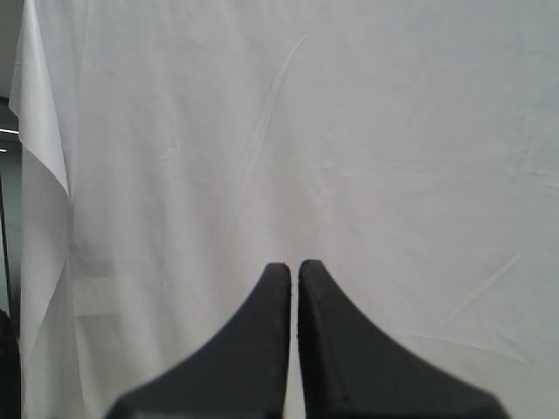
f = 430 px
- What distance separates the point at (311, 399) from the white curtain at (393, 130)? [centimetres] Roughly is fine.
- Looks like 64 centimetres.
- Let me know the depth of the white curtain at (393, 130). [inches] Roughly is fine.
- Around 27 inches.
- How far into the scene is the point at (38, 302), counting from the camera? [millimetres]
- The camera is 823 millimetres from the point at (38, 302).
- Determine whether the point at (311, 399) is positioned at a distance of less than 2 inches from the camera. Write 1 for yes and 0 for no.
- 0
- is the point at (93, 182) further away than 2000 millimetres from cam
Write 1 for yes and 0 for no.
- 0
